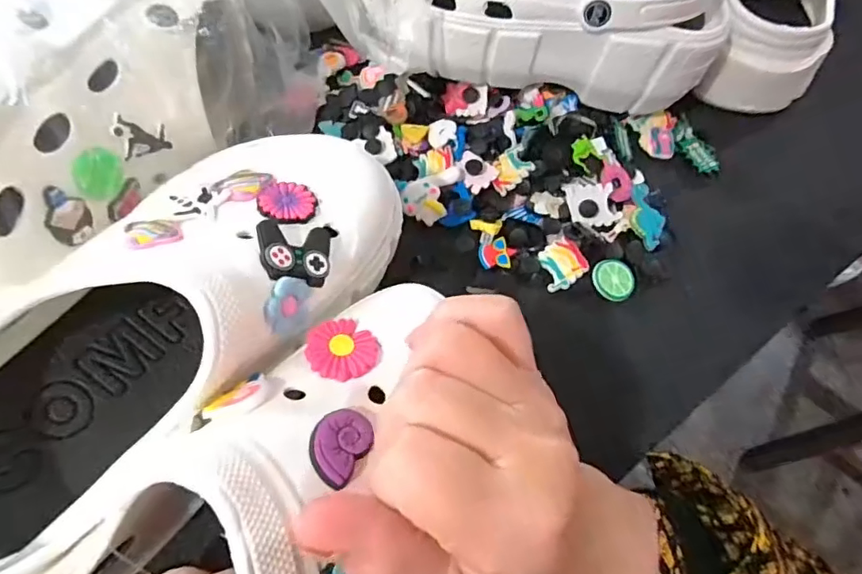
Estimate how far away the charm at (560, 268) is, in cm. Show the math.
Edges: (547, 287), (587, 260)
Real size ≈ 3.0 cm
Apparent size = sqrt((587 - 547)^2 + (287 - 260)^2) = 48 px
Focal length ≈ 540 px
Depth = focal length * real size / apparent size = 540 * 3.0 / 48 = 33.8 cm
